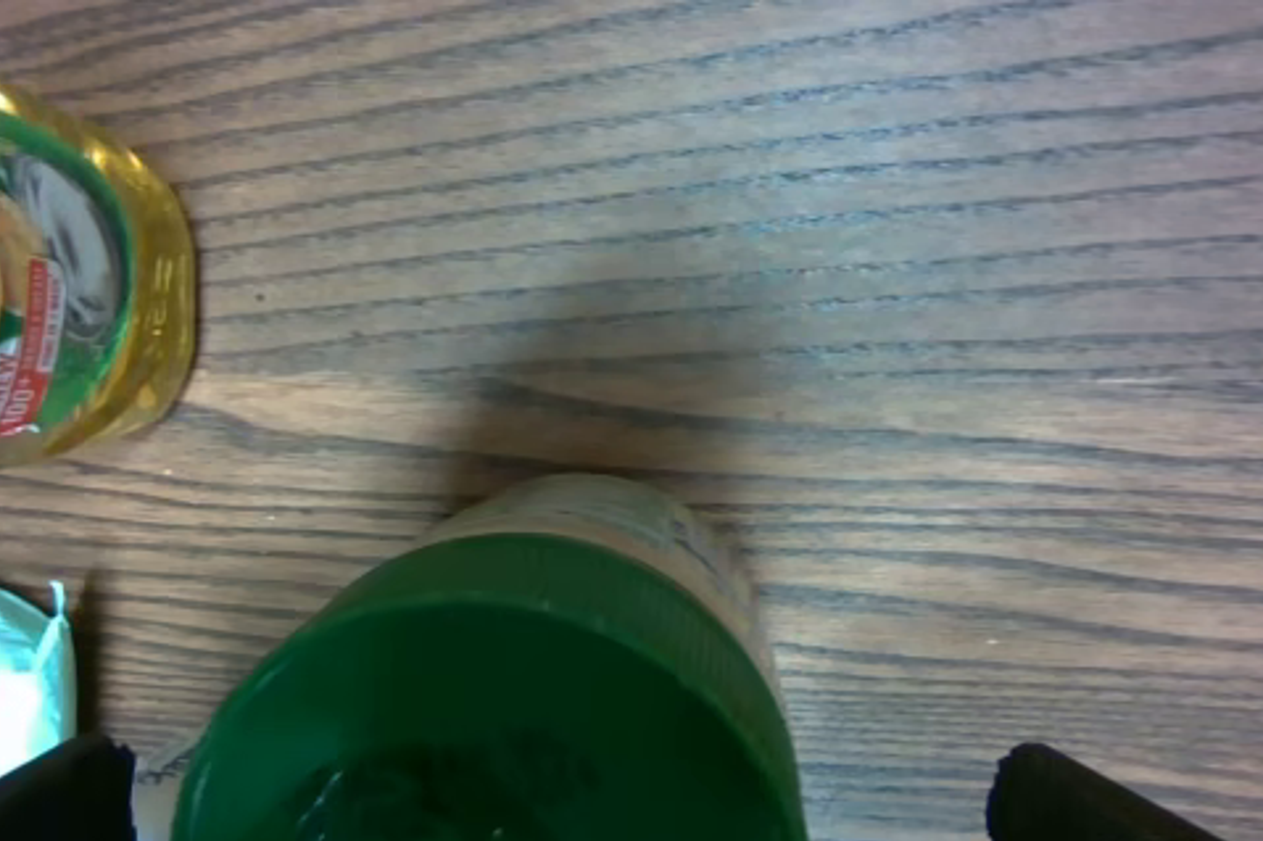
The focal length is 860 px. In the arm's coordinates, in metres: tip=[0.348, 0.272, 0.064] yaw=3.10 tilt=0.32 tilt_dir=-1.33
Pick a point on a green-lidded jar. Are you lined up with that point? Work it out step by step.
Green-lidded jar: pixel (499, 768)
Where the gripper would land: (580, 785)
Offset right in the picture ≈ -0.006 m
Offset up in the picture ≈ 0.008 m
Picture right, in the arm's axes = (cos(yaw), sin(yaw)) = (cos(3.10), sin(3.10)) = (-0.999, 0.042)
Picture up, in the arm's axes = (-sin(yaw), cos(yaw)) = (-0.042, -0.999)
Move = offset right × picture right + offset up × picture up = -0.006 × (-0.999, 0.042) + 0.008 × (-0.042, -0.999) = (0.006, -0.008) m
New position = tip + move = (0.348, 0.272) + (0.006, -0.008) = (0.354, 0.264) m
Length of the move = √(0.006² + (-0.008)²) = 0.010 m
Lined up (within 0.02 m)? 0.010 < 0.02, so yes
